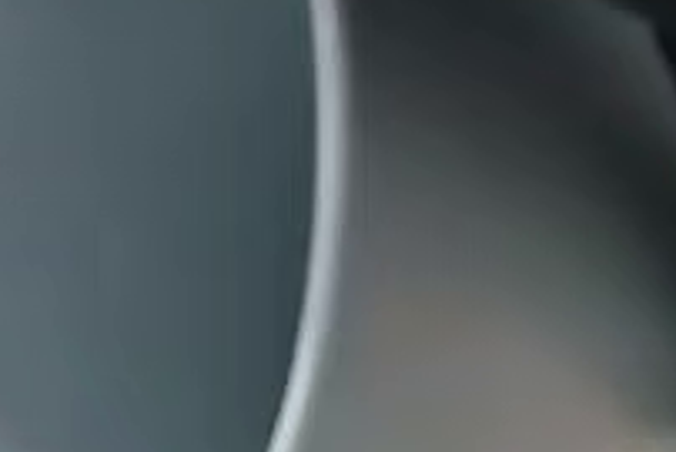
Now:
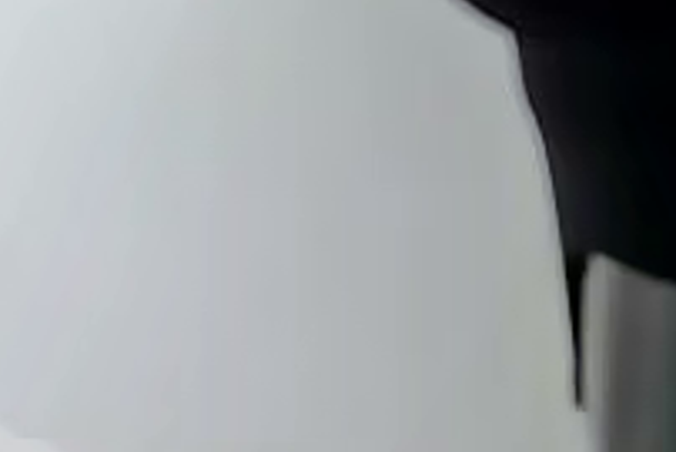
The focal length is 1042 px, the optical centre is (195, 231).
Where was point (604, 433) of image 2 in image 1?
on the gripper
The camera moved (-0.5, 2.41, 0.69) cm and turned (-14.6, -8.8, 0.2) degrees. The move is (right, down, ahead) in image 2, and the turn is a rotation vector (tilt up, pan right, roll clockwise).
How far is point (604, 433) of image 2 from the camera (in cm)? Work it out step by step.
Same point in image 1: it moves with the camera, so can't triangulate
Depth by eye ≈ 7.7 cm
